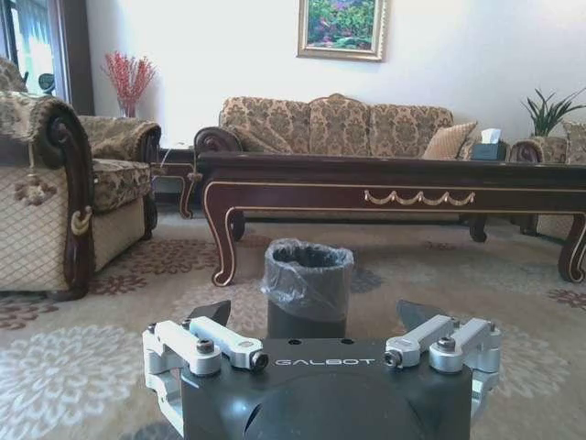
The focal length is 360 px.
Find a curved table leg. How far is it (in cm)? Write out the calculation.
Location: (572, 251)
Opposite edges: (571, 281), (573, 221)
Span in the image = √((573 − 571)² + (281 − 221)²) = 60 px
Actual span ≈ 26.8 cm
Depth = focal length × actual span ÷ span in the image = 360 × 26.8 ÷ 60 = 160.8 cm
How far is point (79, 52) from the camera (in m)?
2.923
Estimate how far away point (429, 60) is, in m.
3.397
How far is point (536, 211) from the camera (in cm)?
149.9
